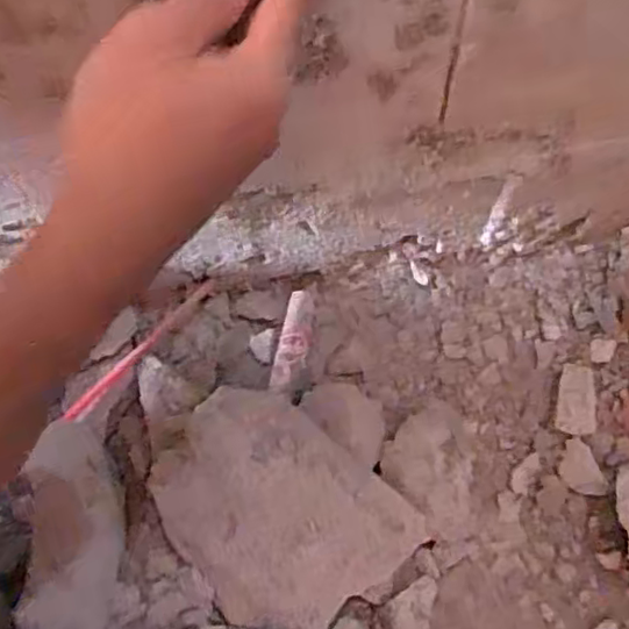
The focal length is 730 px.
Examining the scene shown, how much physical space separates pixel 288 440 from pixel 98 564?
16.4 cm

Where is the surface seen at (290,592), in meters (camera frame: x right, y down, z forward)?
(-0.016, 0.206, 0.521)

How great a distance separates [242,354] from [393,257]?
0.171 metres

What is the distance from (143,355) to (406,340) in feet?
0.757

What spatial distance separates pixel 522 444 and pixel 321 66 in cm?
36.5

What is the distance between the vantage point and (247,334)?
66.2 cm

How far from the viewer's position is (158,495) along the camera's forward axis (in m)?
0.558

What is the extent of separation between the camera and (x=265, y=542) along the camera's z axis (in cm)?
53.8

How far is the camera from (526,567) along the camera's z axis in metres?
0.582

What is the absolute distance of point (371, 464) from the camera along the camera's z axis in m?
0.568

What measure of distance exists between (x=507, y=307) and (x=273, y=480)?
286 mm

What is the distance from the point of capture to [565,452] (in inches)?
24.54

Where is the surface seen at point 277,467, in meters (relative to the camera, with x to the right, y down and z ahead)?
(-0.026, 0.119, 0.549)

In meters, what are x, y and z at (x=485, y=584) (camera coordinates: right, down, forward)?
(0.143, 0.225, 0.573)

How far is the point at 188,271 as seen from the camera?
64.0 centimetres

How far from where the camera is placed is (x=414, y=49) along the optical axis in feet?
1.493

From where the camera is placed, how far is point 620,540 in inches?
23.23
